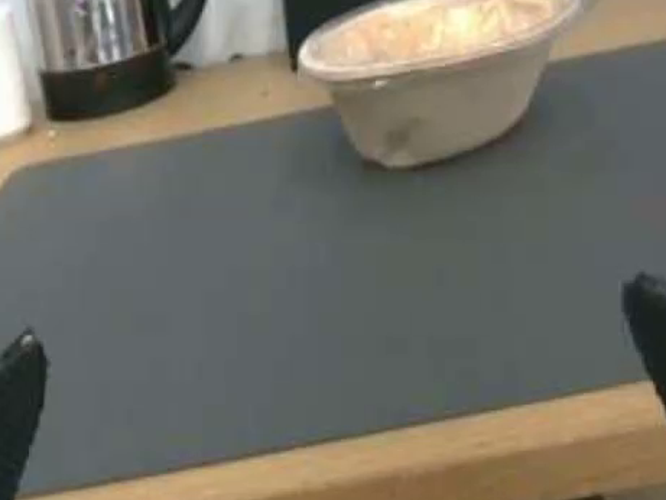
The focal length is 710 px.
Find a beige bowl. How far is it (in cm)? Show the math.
Position in the image: (438, 67)
Edge pixels: (333, 107), (569, 28)
Apparent size = sqrt((569 - 333)**2 + (107 - 28)**2) = 249 px
Actual size ~ 15.5 cm
Distance from the camera = focal length * actual size / apparent size = 710 * 15.5 / 249 = 44.2 cm
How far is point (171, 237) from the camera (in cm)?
44.6
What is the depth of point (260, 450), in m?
0.266
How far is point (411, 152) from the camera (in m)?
0.472
